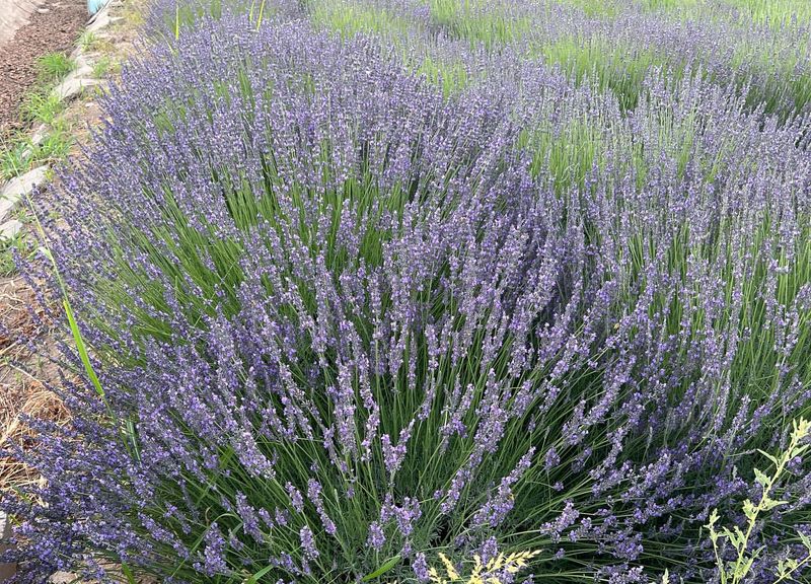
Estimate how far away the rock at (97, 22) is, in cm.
718.0
